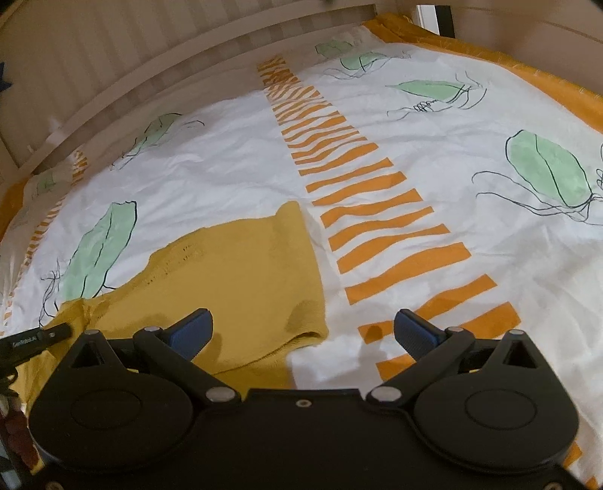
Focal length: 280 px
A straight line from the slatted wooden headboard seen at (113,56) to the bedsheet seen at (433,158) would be 115.3 centimetres long.
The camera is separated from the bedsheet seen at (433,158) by 26.2 centimetres.
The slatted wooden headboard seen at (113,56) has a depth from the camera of 68.6 centimetres.
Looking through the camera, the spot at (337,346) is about 17.1 centimetres away.
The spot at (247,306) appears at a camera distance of 20.8 centimetres.
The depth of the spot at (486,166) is 23.1 centimetres.
